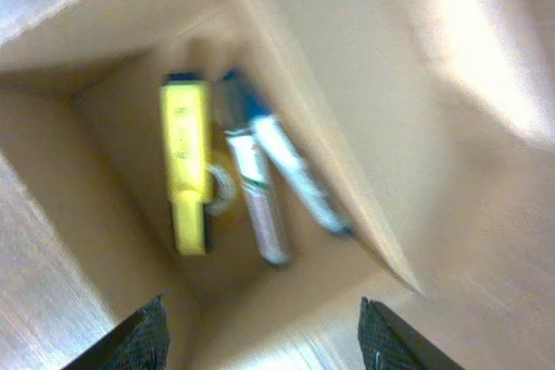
Along its longest axis, how long is the yellow highlighter? [cm] Tell me briefly.
Roughly 12.5 centimetres at its longest.

Find the depth of the yellow highlighter. [cm] Answer in a sentence.
Its depth is about 22.5 centimetres.

I'm curious how wide the yellow highlighter is. [cm] Tell me briefly.
Looks like 2.8 centimetres.

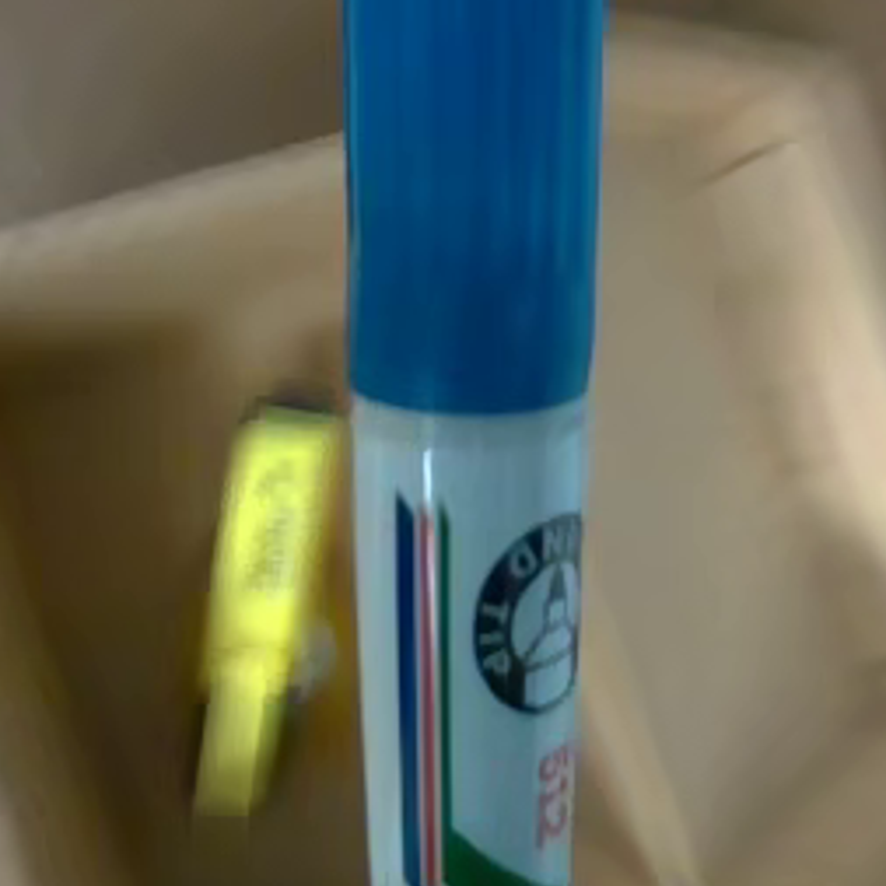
Find the depth of the yellow highlighter. [cm] Answer in a sentence.
Its depth is about 33.7 centimetres.

